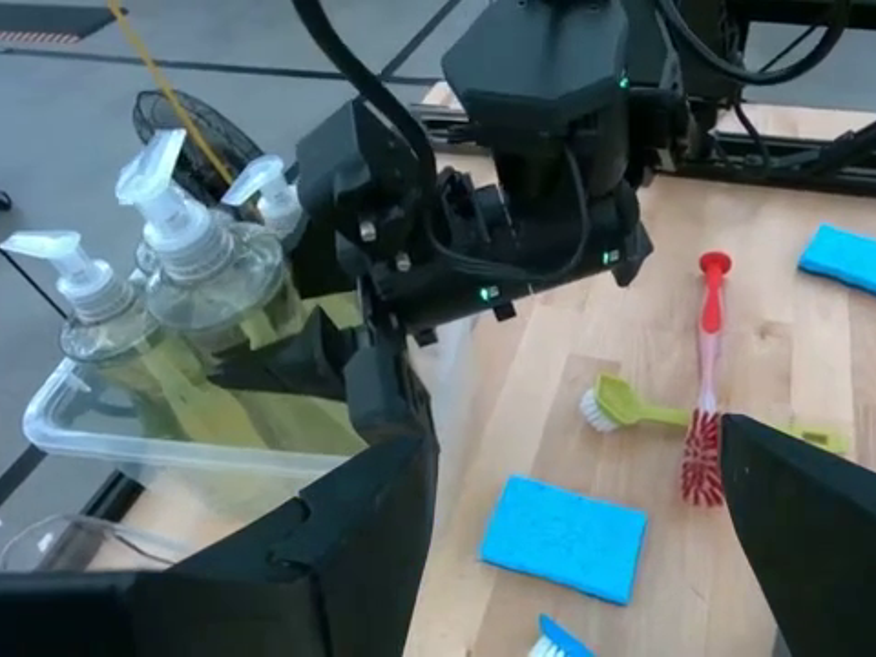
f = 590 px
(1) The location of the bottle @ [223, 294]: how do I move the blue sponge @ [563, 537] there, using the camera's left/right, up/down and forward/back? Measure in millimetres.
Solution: Left by 165 mm, then up by 158 mm, then back by 138 mm.
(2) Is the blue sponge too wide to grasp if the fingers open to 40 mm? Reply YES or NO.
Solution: YES.
